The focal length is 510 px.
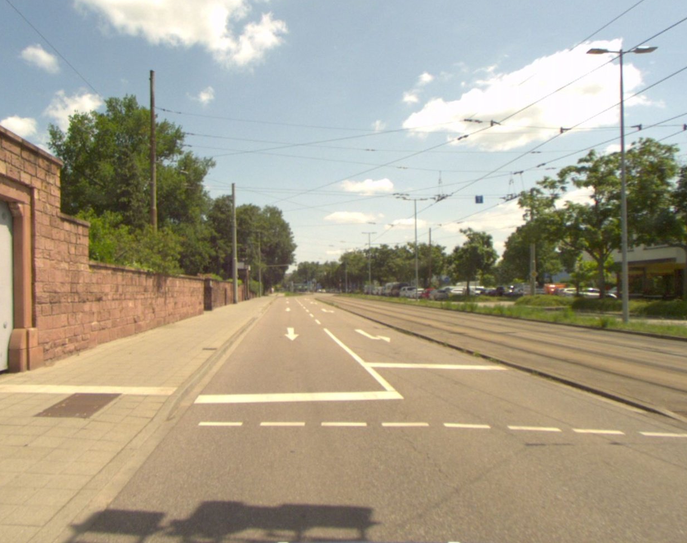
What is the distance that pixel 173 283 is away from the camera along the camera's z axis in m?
19.2

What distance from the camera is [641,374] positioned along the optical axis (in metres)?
10.5

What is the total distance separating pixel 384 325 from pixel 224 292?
17667 millimetres

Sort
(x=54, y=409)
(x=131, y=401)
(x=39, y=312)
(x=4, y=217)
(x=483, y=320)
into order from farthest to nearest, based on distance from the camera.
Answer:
1. (x=483, y=320)
2. (x=39, y=312)
3. (x=4, y=217)
4. (x=131, y=401)
5. (x=54, y=409)

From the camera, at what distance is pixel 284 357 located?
1193cm

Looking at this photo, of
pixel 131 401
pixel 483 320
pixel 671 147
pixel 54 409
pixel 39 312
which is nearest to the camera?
pixel 54 409

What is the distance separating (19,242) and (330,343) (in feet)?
29.9

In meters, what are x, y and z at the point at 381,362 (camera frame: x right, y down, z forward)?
(0.72, 2.01, 11.20)

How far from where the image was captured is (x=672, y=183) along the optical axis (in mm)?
32253

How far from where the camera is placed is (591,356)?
42.6ft

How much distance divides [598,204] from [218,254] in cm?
3491

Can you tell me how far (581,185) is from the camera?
37.9 metres

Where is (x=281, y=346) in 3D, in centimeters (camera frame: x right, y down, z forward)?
(-187, 215, 1419)

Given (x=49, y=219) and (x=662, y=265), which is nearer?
(x=49, y=219)

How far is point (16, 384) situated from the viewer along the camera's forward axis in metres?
7.51

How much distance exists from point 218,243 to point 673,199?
3998 centimetres

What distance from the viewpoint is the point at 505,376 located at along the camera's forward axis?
1015 cm

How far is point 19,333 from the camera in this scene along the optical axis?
7916mm

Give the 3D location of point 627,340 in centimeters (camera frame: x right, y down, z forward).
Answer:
(840, 215, 1643)

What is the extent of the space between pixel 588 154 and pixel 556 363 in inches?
1263

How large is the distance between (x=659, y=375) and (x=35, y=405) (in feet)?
35.7

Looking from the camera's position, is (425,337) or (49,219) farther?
(425,337)

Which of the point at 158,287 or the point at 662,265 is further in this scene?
the point at 662,265
